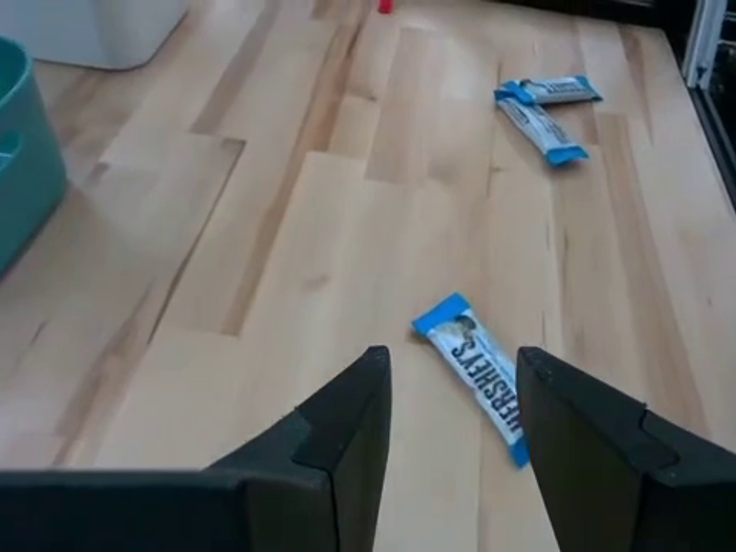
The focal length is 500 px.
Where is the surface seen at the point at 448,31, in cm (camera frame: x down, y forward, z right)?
(-23.5, 47.2, 7.7)

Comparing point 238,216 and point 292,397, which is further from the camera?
point 238,216

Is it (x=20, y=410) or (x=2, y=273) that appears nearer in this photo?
(x=20, y=410)

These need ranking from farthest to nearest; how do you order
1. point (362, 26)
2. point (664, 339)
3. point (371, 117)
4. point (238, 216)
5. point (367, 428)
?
1. point (362, 26)
2. point (371, 117)
3. point (238, 216)
4. point (664, 339)
5. point (367, 428)

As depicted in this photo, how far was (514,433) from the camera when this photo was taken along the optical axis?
23.4 centimetres

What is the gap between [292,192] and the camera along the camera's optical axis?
0.34m

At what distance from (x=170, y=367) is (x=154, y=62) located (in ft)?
0.91

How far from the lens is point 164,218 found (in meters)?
0.32

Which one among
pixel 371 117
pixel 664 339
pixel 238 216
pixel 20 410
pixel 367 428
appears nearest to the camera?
pixel 367 428

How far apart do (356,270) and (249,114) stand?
0.17 meters

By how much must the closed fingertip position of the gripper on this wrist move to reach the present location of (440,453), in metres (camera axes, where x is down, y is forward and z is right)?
(0.065, 0.127, 0.016)

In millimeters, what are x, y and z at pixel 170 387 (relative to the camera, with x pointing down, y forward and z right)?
(55, 251, -96)

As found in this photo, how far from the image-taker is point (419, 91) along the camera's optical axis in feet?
1.35

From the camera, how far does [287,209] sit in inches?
12.79

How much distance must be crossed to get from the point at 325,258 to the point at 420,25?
297 mm

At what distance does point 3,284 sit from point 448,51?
0.38 metres

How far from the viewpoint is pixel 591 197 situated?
0.34m

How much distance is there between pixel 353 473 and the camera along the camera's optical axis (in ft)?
0.22

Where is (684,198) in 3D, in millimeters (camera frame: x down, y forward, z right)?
(-58, 349, 235)

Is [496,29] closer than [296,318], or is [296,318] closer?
[296,318]

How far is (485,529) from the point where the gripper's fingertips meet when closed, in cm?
14.6

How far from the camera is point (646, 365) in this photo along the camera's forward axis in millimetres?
266

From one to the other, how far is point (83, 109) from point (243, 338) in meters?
0.23

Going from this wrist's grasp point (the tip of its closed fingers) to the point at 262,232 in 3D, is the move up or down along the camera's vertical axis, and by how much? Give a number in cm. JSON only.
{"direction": "up", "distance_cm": 4.7}

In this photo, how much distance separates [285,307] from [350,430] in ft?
0.71

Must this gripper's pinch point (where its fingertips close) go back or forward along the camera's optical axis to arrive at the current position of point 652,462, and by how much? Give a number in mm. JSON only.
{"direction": "back", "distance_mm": 51}

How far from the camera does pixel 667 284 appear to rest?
0.986 ft
